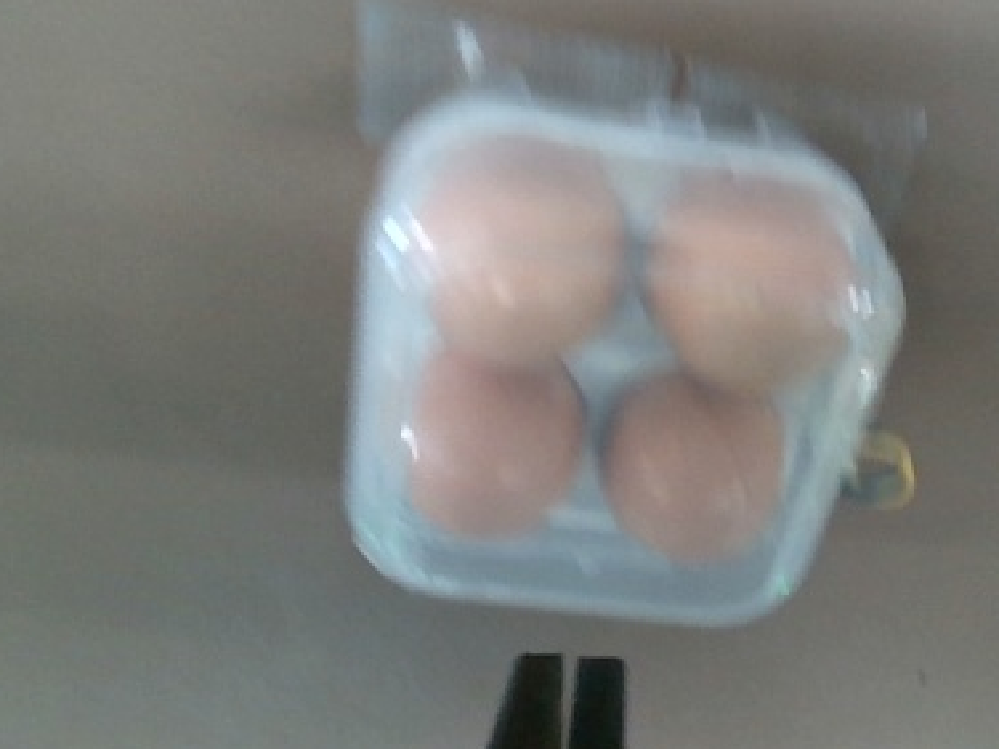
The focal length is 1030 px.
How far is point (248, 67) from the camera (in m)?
0.224
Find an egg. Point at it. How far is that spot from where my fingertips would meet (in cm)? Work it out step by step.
Where the fingertips would meet: pixel (568, 719), depth: about 16.4 cm
Egg: pixel (692, 466), depth: about 21.6 cm
Ahead = object depth - fingertip depth = 21.6 - 16.4 = 5.2 cm
Right of the fingertips: about 2.3 cm
Down from the fingertips: about -3.4 cm
Distance = sqrt(ahead^2 + right^2 + down^2) = sqrt(5.2^2 + 2.3^2 + (-3.4)^2) = 6.6 cm
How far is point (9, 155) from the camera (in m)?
0.228
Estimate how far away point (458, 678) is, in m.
0.308
